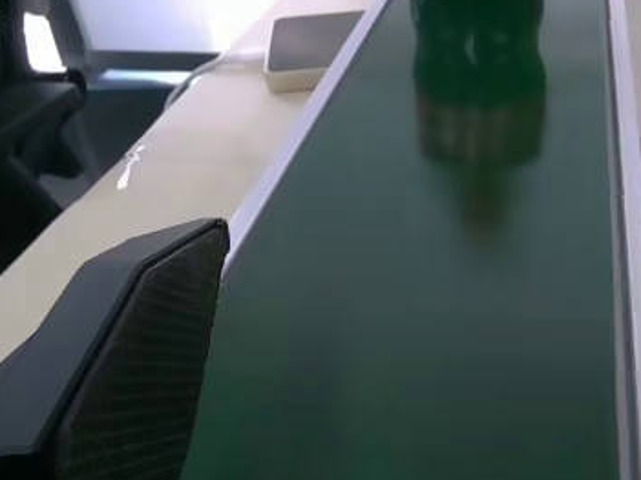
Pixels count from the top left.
### How far does the point at 360,274 lie from the point of view of this shot?
(1) 58.4 cm
(2) 29.8 cm
(3) 15.2 cm
3

### What distance separates the point at 269,126 from the camera?
(1) 35.5 cm
(2) 21.9 cm
1

### What is the Euclidean distance between the point at 289,152 and the point at 179,396?
(1) 38.7 cm
(2) 21.1 cm
(3) 6.3 cm
(4) 11.6 cm
4

### Find the depth of the point at 289,152.
(1) 35.9 cm
(2) 19.4 cm
(3) 10.5 cm
(4) 66.6 cm
2

### please estimate depth for the point at 168,338
(1) 8.3 cm
(2) 13.1 cm
(3) 3.4 cm
(4) 5.3 cm
1

